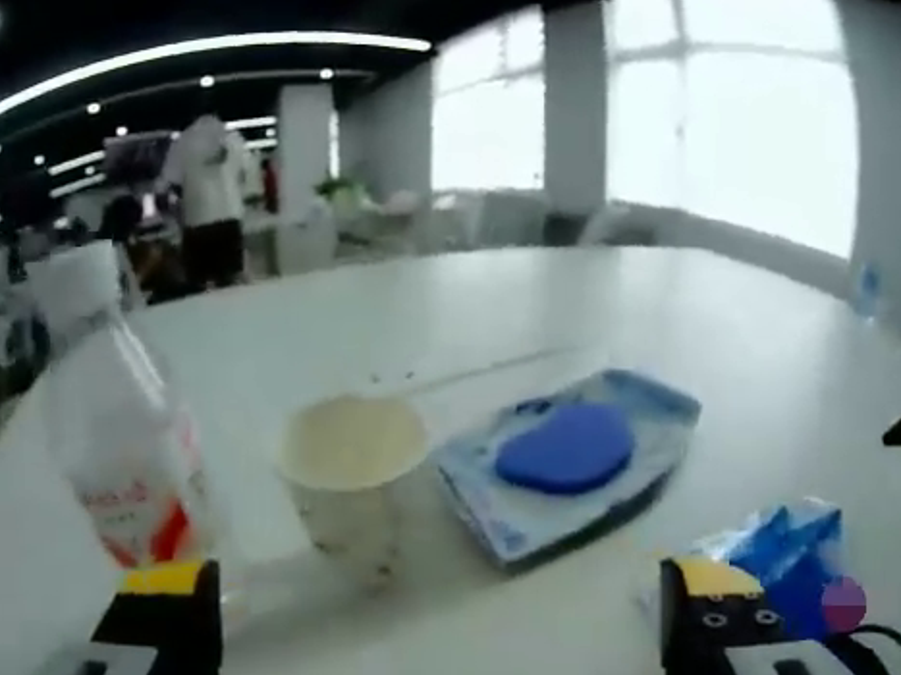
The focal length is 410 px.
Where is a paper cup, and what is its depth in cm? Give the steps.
Location: (350, 450)
Edge pixels: (279, 466), (399, 496)
Span in pixels = √((399 - 279)² + (496 - 466)²) = 124 px
Physical span ≈ 4.9 cm
Distance from the camera = focal length · physical span / span in pixels = 410 · 4.9 / 124 = 16.2 cm
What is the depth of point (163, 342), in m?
0.508
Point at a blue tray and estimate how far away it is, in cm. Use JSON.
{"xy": [518, 525], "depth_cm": 21.2}
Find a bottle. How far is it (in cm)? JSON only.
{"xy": [122, 438], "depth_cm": 10.3}
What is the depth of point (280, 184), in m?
4.650
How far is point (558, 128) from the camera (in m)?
2.563
